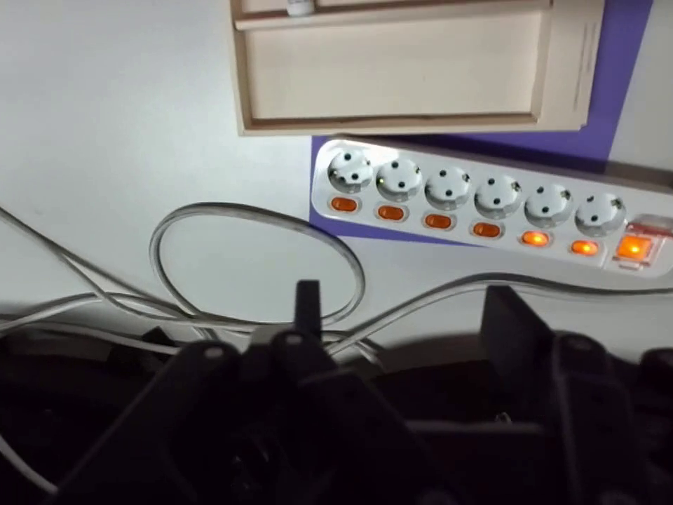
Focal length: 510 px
In the comparison between the spot at pixel (310,307) and the spot at pixel (450,200), the closer to the camera is the spot at pixel (310,307).
A straight line from the adjacent small switch located at (584,247) to the purple sheet located at (616,90) would be 5.1 inches long.
In this image, the depth of the wooden tray located at (565,77) is roughly 16.3 inches.
The depth of the purple sheet located at (616,90) is 16.9 inches.
